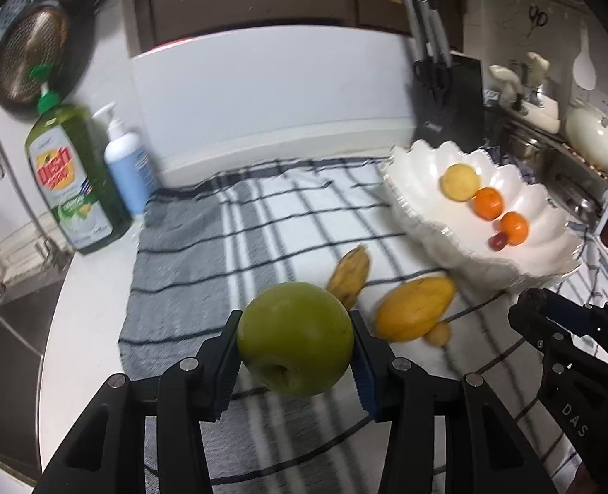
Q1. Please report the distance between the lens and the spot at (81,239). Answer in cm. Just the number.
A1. 26.9

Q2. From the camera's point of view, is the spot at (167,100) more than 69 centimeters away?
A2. no

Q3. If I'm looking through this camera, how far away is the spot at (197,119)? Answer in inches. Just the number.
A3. 13.7

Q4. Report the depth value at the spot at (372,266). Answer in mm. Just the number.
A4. 255

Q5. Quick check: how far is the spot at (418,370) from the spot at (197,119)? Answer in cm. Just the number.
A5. 42.6

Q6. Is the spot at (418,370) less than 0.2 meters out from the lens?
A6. yes

